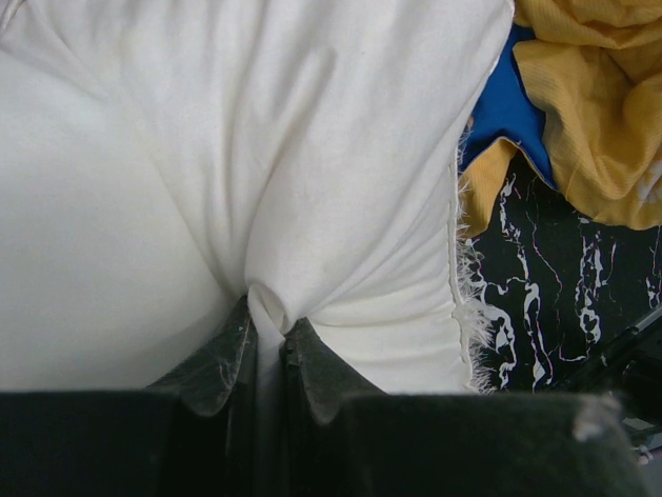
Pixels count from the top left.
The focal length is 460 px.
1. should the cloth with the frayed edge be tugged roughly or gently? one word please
gently
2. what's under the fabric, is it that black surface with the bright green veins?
the veins are white, not green
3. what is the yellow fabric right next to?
it's next to a piece of blue material, to the right of the white cloth.
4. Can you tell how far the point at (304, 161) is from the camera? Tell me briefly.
The camera depth at the point at (304, 161) is 145 mm.
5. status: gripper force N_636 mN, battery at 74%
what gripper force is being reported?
the gripper force is reported as N_636 mN.
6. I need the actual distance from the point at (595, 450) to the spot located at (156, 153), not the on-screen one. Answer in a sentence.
The estimated distance from the spot located at (156, 153) to the point at (595, 450) is 167 mm.
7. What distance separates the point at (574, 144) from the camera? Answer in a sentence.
In camera coordinates, the point at (574, 144) has a depth of 347 mm.
